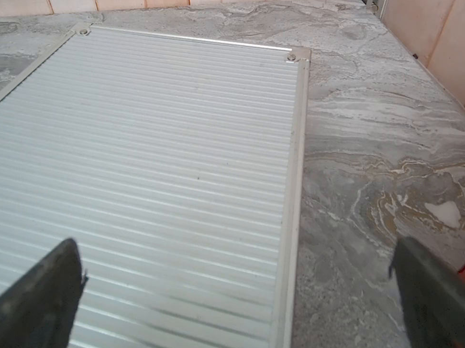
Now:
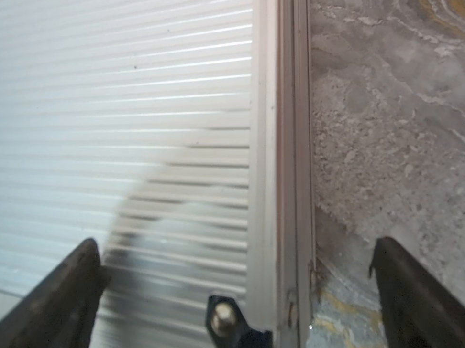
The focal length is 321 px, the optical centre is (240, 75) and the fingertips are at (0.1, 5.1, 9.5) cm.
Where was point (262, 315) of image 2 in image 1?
out of view
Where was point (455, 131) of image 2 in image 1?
[389, 315]
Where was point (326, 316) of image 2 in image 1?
out of view
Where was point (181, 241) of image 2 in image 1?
[200, 304]
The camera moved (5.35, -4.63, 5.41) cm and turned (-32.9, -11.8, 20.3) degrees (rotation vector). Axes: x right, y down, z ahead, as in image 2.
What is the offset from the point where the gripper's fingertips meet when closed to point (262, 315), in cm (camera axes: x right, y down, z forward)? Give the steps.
In image 1: out of view, so can't triangulate
Estimated depth ≈ 7.7 cm
Right of the camera ≈ 0.5 cm
Down from the camera ≈ 5.4 cm
Offset = (right, down, depth) - fingertips = (0.5, 5.4, 7.7) - (0.1, 5.1, 9.5) = (0.4, 0.3, -1.8) cm
Between the fingers? yes
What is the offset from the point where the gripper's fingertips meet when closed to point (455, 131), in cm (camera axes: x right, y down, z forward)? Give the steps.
In image 1: (389, 315)
Lens distortion: small, but non-square pixels can throw off triangulation
Estimated depth ≈ 13.0 cm
Right of the camera = (x - centre x) * depth / focal length = (455 - 240) * 13.0 / 321 = 8.7 cm
Down from the camera = (y - centre y) * depth / focal length = (131 - 75) * 13.0 / 321 = 2.3 cm
Offset = (right, down, depth) - fingertips = (8.7, 2.3, 13.0) - (0.1, 5.1, 9.5) = (8.6, -2.8, 3.5) cm
Between the fingers? no
